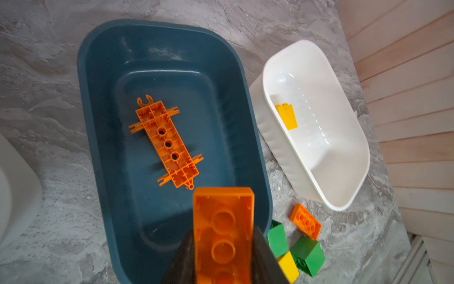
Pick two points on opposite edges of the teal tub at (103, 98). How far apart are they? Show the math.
Physical span ~ 16.4 cm
Edge pixels: (92, 160), (257, 128)
Span in the image = sqrt((257 - 92)**2 + (160 - 128)**2) = 168 px
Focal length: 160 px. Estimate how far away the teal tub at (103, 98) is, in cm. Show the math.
Depth = focal length * physical span / span in the image = 160 * 16.4 / 168 = 15.6 cm
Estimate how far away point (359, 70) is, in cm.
49.2
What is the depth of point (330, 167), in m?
0.32
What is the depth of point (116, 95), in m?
0.19
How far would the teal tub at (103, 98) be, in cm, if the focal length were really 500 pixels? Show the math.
Depth = focal length * physical span / span in the image = 500 * 16.4 / 168 = 48.8 cm
